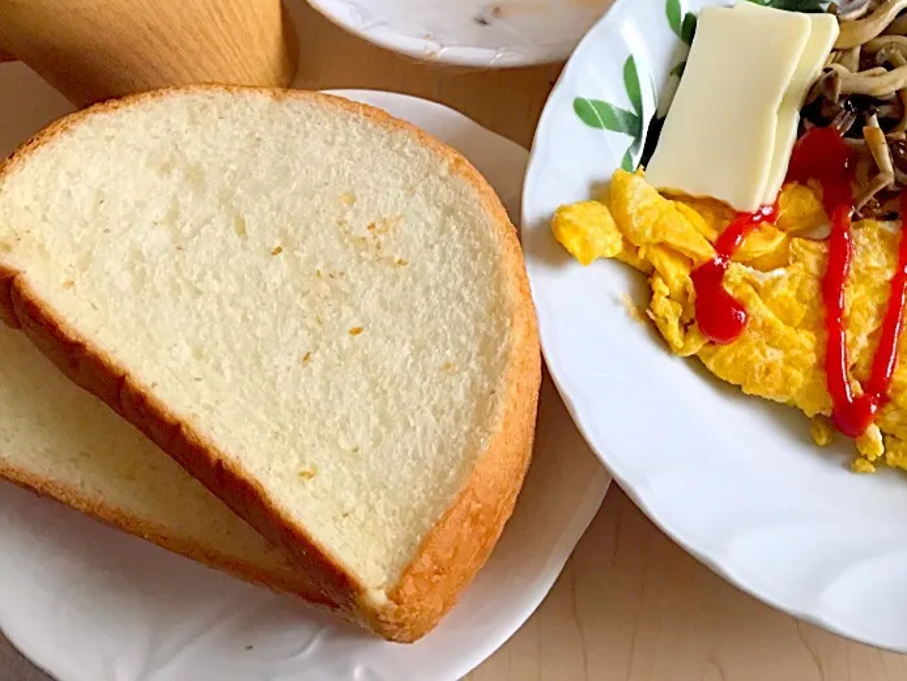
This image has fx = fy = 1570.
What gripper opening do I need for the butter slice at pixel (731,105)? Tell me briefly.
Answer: Maybe 1.2 inches.
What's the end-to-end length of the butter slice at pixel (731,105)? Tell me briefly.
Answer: About 2.3 inches.
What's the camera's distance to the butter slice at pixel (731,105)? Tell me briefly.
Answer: Roughly 18.0 inches.
